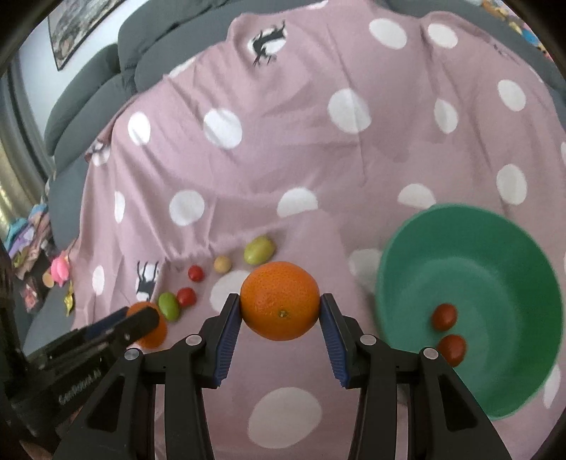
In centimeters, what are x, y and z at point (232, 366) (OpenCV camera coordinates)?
(-5.4, 13.8, 21.0)

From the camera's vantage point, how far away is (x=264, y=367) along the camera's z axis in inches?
7.88

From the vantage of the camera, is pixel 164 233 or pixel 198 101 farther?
pixel 164 233

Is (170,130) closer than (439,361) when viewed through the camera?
No

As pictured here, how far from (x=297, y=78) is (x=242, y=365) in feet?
1.255

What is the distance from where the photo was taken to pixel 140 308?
142 millimetres

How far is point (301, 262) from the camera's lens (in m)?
0.283

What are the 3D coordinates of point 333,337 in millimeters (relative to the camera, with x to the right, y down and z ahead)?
(23, 42, 88)

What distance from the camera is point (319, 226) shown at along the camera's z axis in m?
0.290

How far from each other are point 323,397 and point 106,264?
0.487 meters

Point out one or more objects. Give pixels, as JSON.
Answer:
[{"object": "green bowl", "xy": [470, 268]}, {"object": "grey sofa", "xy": [88, 99]}]

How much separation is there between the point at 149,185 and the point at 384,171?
0.425 m

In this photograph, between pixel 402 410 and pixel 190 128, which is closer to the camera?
pixel 402 410

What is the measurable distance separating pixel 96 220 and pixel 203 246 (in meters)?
0.337

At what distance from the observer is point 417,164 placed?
0.305 meters

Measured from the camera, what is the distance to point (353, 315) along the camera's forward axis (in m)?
0.185

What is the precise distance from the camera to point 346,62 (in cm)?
22.9

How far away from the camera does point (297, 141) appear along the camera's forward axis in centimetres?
30.9
